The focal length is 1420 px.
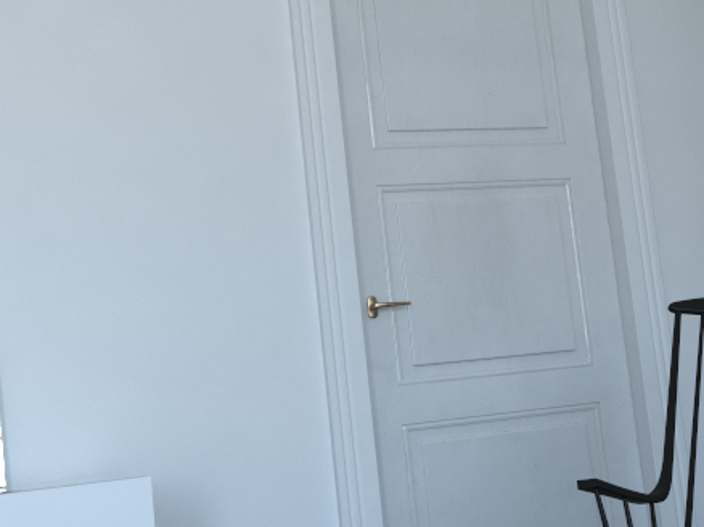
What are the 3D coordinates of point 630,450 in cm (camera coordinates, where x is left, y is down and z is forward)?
(-88, 59, 447)

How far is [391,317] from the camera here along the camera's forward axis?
13.9ft

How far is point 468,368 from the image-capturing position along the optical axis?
14.2ft

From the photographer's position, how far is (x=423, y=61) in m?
4.39

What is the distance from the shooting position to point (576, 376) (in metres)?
4.44

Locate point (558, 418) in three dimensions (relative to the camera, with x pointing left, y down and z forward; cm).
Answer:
(-64, 48, 440)

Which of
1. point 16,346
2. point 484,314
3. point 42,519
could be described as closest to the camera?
point 42,519

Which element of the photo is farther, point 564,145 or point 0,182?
point 564,145

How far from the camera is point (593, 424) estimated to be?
445 centimetres

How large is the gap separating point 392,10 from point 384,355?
108cm

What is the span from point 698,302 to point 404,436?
1.13m

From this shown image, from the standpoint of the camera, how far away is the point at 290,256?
13.4 ft

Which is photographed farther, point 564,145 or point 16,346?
point 564,145

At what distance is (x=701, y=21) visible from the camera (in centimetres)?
474

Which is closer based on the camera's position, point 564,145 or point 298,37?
point 298,37

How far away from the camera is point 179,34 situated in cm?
406

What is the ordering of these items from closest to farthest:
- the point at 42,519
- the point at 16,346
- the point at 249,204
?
the point at 42,519
the point at 16,346
the point at 249,204

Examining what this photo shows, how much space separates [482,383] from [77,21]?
160 centimetres

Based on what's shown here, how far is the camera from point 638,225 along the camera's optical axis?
4510 mm

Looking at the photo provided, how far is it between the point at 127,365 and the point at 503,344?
46.2 inches

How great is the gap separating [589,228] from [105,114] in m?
1.59

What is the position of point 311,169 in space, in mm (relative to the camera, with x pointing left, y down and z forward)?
(118, -275, 4122)

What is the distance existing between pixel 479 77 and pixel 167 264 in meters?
1.20
